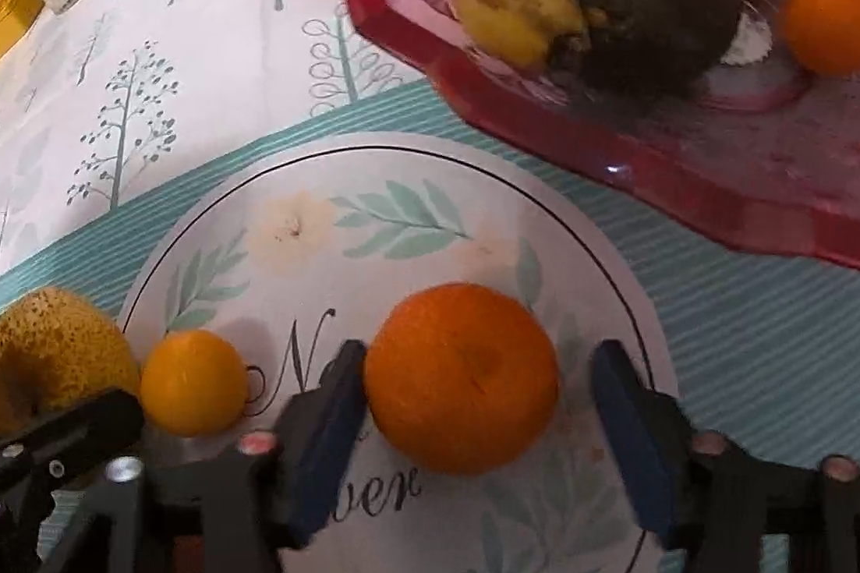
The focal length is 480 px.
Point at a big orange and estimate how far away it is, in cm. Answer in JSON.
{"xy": [460, 372], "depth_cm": 9.4}
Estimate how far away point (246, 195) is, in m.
0.166
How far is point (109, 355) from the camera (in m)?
0.112
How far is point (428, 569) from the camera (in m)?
0.105
